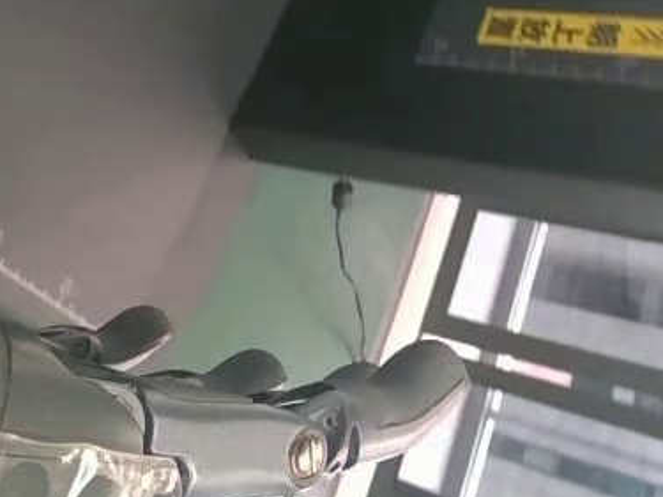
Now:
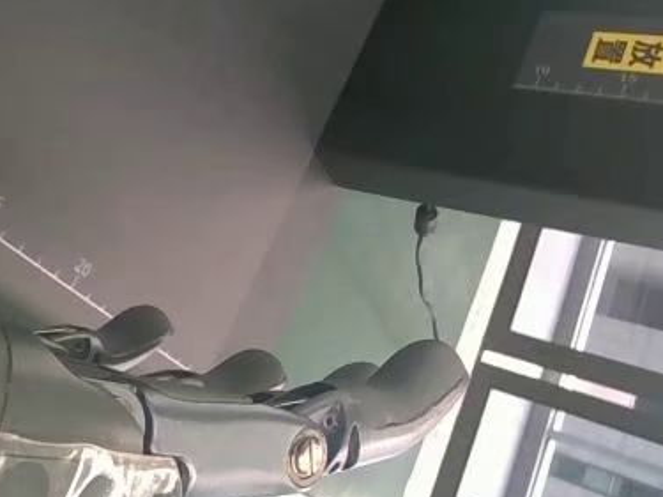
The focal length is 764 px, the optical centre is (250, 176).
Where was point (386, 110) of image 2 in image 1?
[297, 87]
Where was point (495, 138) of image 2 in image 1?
[398, 111]
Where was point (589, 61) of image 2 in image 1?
[483, 36]
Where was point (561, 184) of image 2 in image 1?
[456, 153]
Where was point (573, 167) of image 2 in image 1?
[468, 136]
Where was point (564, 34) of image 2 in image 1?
[461, 11]
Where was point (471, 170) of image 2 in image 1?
[375, 142]
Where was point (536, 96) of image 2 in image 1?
[435, 71]
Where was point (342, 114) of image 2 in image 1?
[256, 91]
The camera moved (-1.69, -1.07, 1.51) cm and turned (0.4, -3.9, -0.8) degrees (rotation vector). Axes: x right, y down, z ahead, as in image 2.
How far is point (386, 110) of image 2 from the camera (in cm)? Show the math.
In image 1: (297, 87)
Lens distortion: small
Without the rotation = (297, 87) rotated by (-0.4, 3.9, 0.8) degrees = (351, 93)
Shift in x = 351 − 386 = -35 px
Pixels from centre = 351 − 250 = 101 px
Depth = (focal length × move right − pixels from centre × move ahead) / shift = (764 × (-1.69) − 101 × 1.51) / (-35) = (-1291.16 − 152.51) / (-35) = -1443.67 / (-35) = 41.2 cm
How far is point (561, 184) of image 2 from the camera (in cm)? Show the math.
In image 1: (456, 153)
Lens distortion: small
Without the rotation = (456, 153) rotated by (-0.4, 3.9, 0.8) degrees = (513, 161)
Shift in x = 513 − 561 = -48 px
Pixels from centre = 513 − 250 = 263 px
Depth = (focal length × move right − pixels from centre × move ahead) / shift = (764 × (-1.69) − 263 × 1.51) / (-48) = (-1291.16 − 397.13) / (-48) = -1688.29 / (-48) = 35.2 cm
